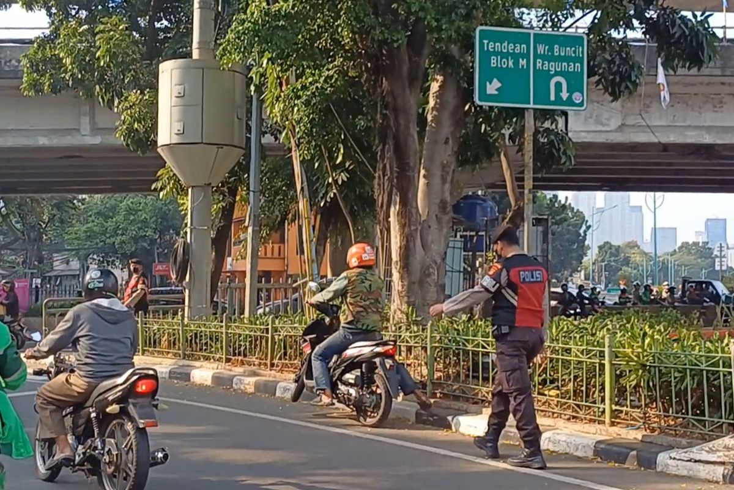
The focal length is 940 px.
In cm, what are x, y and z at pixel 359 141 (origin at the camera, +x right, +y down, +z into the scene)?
(-10, -145, 1320)

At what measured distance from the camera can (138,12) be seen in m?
18.7

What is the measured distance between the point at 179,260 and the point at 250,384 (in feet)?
12.2

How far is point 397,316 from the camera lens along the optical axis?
1109cm

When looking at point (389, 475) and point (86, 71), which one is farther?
point (86, 71)

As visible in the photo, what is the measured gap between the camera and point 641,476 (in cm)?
680

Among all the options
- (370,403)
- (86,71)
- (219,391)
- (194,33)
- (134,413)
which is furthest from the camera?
(86,71)

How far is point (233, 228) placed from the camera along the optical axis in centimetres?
3547

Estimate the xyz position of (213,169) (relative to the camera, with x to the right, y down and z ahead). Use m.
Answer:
(-2.34, -1.14, 14.34)

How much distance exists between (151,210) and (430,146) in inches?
1723

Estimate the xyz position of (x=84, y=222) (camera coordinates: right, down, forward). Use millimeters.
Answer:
(-16330, -1327, 54375)

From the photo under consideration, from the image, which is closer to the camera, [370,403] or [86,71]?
[370,403]

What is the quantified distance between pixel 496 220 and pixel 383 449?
16182 millimetres

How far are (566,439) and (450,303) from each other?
5.37ft

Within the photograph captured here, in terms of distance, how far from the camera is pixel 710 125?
2020 centimetres

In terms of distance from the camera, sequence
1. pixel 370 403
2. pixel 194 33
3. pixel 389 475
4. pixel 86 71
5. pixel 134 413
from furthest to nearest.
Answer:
pixel 86 71, pixel 194 33, pixel 370 403, pixel 389 475, pixel 134 413

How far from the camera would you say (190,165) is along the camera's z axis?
14172 mm

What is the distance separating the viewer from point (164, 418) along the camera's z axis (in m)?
9.15

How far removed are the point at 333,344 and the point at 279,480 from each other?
90.7 inches

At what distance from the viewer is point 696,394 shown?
7352 millimetres

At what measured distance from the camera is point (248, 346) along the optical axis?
12289 mm

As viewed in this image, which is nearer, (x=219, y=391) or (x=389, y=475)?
(x=389, y=475)

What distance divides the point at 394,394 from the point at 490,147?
512 centimetres
